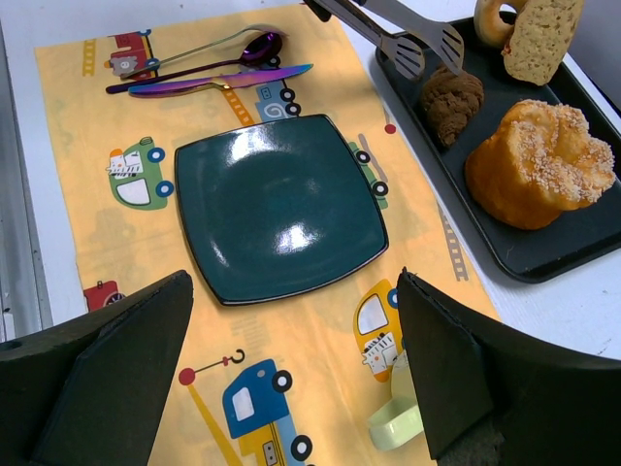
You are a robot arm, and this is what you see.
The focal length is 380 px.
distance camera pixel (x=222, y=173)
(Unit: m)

Roughly 0.377 m from the viewpoint.

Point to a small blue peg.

I can't answer that: there isn't a small blue peg in the photo.

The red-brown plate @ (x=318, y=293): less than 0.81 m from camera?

I don't see a red-brown plate.

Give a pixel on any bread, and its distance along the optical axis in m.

(x=451, y=97), 0.423 m

